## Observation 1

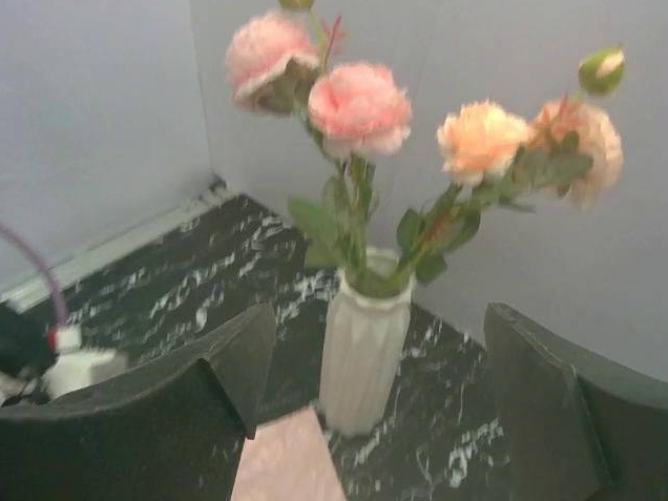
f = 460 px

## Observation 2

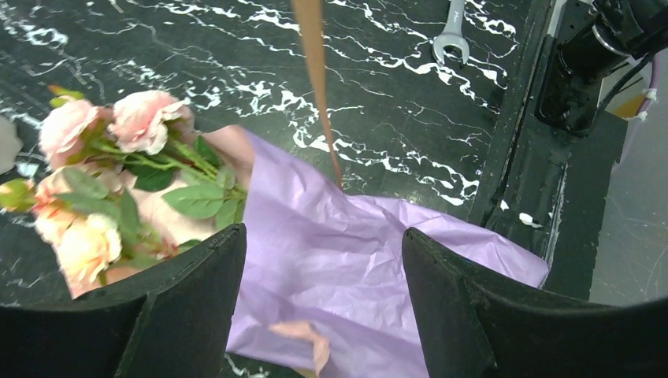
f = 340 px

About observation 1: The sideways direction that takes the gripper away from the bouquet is left.
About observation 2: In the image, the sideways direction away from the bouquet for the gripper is right.
